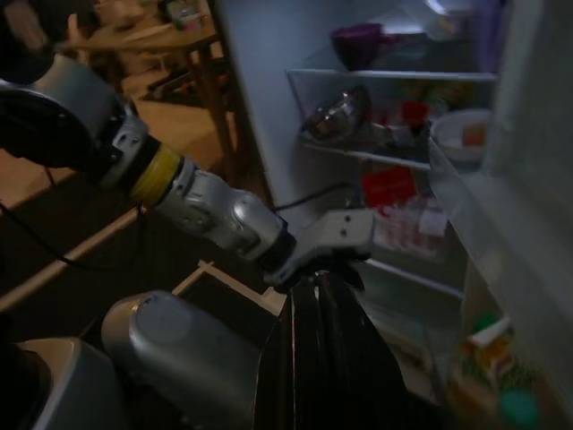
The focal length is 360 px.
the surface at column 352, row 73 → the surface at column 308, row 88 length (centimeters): 12.0
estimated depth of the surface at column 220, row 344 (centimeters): 38.3
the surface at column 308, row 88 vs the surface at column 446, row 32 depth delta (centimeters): 18.1
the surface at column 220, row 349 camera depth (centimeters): 38.2
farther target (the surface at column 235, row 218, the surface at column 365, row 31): surface at column 365, row 31
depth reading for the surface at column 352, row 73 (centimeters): 53.7
